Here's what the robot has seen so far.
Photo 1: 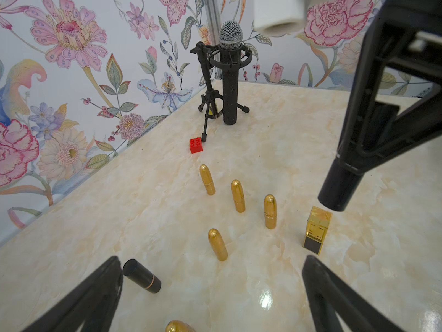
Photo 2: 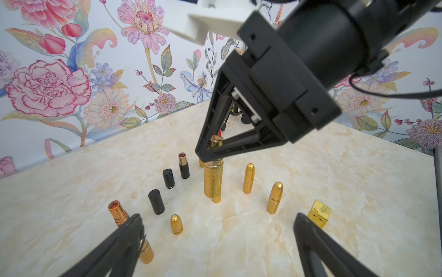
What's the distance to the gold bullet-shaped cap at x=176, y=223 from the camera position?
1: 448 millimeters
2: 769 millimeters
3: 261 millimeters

3

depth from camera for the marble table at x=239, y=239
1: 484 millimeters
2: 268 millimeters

2

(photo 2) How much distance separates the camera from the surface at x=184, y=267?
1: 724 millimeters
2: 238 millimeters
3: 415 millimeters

2

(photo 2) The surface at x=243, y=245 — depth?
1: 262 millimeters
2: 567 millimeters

1

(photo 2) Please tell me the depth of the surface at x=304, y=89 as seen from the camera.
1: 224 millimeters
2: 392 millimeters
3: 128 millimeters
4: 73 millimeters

4

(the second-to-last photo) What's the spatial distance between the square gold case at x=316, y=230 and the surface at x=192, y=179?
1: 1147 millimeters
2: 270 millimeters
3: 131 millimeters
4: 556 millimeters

2

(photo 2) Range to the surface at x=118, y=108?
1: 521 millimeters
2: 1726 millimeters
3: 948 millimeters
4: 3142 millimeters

1

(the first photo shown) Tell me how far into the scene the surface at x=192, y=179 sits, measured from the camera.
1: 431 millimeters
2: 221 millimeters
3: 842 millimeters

1

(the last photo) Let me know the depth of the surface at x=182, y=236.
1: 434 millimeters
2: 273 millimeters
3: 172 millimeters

2

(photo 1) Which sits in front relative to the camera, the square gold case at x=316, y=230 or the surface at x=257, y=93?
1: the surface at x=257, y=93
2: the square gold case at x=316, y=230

2

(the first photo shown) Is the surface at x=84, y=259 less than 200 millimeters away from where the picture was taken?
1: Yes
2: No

2

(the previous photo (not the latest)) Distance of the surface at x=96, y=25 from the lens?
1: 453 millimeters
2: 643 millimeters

1

